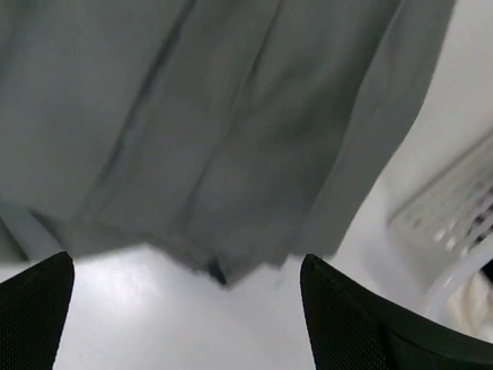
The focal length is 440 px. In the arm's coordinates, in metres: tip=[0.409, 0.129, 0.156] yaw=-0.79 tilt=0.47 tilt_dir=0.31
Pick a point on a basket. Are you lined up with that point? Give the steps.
Basket: at (487, 200)
Where the gripper would land: (143, 135)
Offset right in the image ≈ 0.207 m
Offset up in the image ≈ -0.037 m
Image right, in the arm's axes = (cos(yaw), sin(yaw)) = (cos(-0.79), sin(-0.79)) = (0.704, -0.710)
Image up, in the arm's axes = (-sin(yaw), cos(yaw)) = (0.710, 0.704)
Move = offset right × image right + offset up × image up = 0.207 × (0.704, -0.710) + (-0.037) × (0.710, 0.704) = (0.119, -0.173) m
Goal = tip + move = (0.409, 0.129) + (0.119, -0.173) = (0.528, -0.044) m
Distance to move = √(0.119² + (-0.173)²) = 0.210 m
Lined up (within 0.02 m)? 0.210 ≥ 0.02, so no
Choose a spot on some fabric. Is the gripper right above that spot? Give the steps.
Fabric: at (258, 130)
Where the gripper would land: (143, 135)
Offset right in the image ≈ 0.069 m
Offset up in the image ≈ 0.005 m
Image right, in the arm's axes = (cos(yaw), sin(yaw)) = (cos(-0.79), sin(-0.79)) = (0.704, -0.710)
Image up, in the arm's axes = (-sin(yaw), cos(yaw)) = (0.710, 0.704)
Move = offset right × image right + offset up × image up = 0.069 × (0.704, -0.710) + 0.005 × (0.710, 0.704) = (0.052, -0.045) m
Goal = tip + move = (0.409, 0.129) + (0.052, -0.045) = (0.461, 0.084) m
Distance to move = √(0.052² + (-0.045)²) = 0.069 m
Lined up (within 0.02 m)? 0.069 ≥ 0.02, so no
